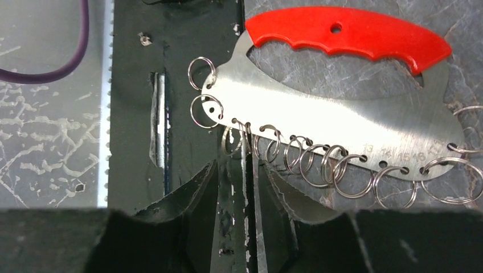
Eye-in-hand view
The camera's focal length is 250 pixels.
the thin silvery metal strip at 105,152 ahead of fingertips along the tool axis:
0.03 m
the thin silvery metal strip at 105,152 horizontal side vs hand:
left
